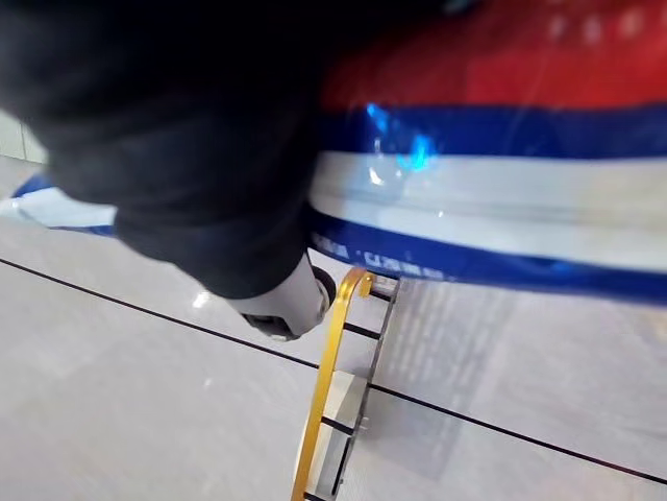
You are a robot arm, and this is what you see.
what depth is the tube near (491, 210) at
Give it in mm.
56 millimetres.

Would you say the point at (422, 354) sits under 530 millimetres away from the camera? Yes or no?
Yes.

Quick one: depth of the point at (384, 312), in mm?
362 millimetres.

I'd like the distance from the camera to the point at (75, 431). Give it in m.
0.586 metres.

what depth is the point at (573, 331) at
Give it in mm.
312 millimetres.

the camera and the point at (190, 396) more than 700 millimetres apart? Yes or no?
No.

